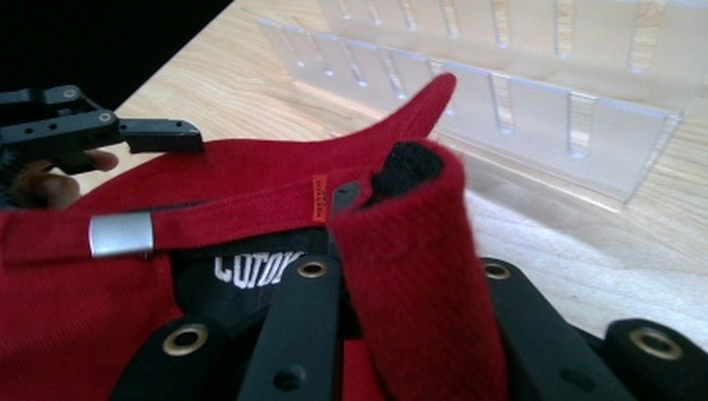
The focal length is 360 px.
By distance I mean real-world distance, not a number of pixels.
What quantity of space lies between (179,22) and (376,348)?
72.5cm

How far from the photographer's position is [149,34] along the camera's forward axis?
62.2 centimetres

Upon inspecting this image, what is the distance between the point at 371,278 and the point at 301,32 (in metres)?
0.260

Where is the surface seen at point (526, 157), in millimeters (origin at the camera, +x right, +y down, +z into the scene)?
(103, -25, 214)

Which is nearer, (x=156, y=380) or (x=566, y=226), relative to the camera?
(x=156, y=380)

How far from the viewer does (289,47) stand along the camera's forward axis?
308 millimetres

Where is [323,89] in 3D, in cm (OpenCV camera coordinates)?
(-2.7, -10.1, 33.0)

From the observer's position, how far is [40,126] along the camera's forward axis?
0.163 meters

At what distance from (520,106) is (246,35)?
0.376m

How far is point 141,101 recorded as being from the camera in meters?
0.464

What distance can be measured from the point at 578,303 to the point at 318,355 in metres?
0.167

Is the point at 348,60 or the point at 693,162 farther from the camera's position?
the point at 348,60

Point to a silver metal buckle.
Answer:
(121, 233)

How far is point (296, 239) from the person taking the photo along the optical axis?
0.169 metres

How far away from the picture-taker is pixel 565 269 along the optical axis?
0.606 feet

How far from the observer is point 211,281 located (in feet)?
0.551

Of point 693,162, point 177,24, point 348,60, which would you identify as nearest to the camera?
point 693,162

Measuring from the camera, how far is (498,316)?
0.067 meters
